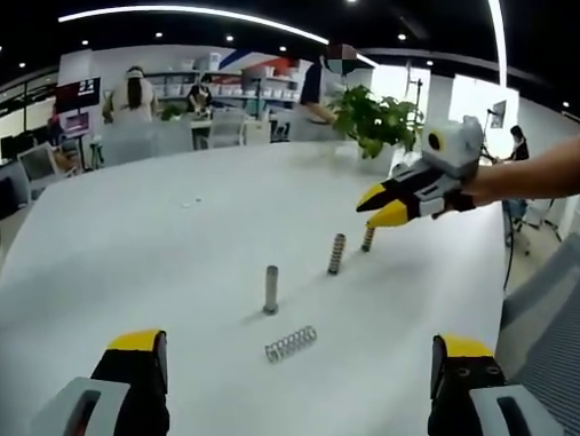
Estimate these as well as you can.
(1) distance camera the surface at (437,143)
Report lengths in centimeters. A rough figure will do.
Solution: 25 centimeters
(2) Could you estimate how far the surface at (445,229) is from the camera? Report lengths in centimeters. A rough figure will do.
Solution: 46 centimeters
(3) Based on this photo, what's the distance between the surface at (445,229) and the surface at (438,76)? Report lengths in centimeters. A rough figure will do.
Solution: 547 centimeters
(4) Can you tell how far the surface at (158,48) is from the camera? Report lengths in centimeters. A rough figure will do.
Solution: 340 centimeters
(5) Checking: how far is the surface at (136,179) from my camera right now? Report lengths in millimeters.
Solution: 649 millimeters
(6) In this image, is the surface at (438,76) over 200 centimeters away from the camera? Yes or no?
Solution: Yes
